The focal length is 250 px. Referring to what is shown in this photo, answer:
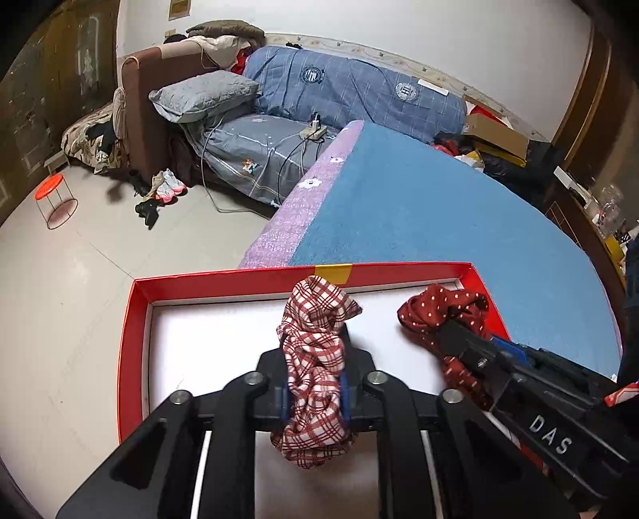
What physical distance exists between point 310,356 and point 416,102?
5.054 ft

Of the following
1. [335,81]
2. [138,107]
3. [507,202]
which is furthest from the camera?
[335,81]

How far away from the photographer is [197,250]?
3.679 feet

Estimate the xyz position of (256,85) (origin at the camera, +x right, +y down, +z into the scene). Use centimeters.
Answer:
(-39.4, -116.9, 122.1)

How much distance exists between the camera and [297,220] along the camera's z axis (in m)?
0.223

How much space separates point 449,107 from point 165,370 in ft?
5.365

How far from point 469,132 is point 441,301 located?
1302 millimetres

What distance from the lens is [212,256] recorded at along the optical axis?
43.85 inches

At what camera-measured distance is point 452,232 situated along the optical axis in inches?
10.64

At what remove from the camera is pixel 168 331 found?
128 mm

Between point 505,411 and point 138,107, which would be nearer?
point 505,411

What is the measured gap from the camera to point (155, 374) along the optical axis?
0.111 m

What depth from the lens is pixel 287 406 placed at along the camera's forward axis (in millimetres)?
70

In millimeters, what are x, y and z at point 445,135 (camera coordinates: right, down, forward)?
(709, -726, 1081)

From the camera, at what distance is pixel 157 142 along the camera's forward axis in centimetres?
111.2

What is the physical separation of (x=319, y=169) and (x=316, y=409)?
0.280 m

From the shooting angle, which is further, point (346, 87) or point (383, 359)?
point (346, 87)
